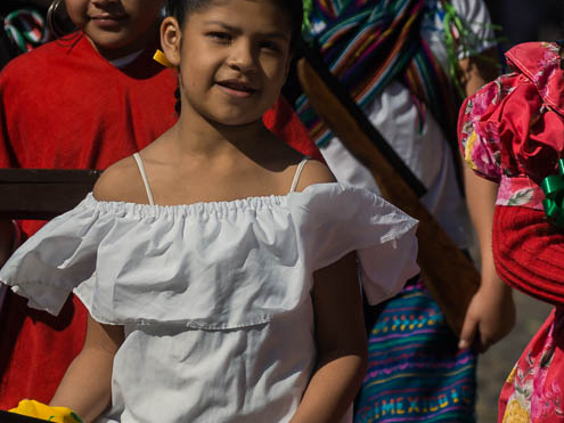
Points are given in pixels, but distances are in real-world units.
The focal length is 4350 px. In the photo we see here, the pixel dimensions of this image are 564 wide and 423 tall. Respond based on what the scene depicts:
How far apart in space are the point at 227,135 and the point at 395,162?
7.23ft

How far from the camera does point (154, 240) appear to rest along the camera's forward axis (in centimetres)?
796

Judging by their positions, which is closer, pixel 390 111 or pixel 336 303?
pixel 336 303

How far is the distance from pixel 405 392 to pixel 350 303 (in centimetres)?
217

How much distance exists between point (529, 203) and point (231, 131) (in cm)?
60

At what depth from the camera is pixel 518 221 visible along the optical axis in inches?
328

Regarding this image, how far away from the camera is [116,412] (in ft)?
26.8

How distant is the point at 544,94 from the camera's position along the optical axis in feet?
26.9

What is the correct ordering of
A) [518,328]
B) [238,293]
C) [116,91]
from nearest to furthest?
[238,293] < [116,91] < [518,328]

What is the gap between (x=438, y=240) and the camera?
1021cm

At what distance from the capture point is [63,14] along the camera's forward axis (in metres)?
9.91

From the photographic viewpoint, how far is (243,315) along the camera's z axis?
7.86 meters

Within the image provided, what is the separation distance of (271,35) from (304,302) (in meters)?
0.51

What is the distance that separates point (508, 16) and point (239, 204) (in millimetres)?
17130

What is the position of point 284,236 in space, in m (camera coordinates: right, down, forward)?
(0.00, 0.05, 7.91)

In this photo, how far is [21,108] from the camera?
946 centimetres

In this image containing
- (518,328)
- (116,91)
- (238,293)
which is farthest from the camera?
(518,328)

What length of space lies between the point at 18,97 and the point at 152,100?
32cm

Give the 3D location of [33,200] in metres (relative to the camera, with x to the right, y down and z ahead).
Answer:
(-0.52, -0.02, 9.03)

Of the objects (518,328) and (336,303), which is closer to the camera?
(336,303)

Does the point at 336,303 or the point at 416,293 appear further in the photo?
the point at 416,293

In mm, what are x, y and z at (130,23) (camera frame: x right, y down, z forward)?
(-327, -406, 9370)

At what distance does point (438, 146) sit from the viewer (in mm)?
10602
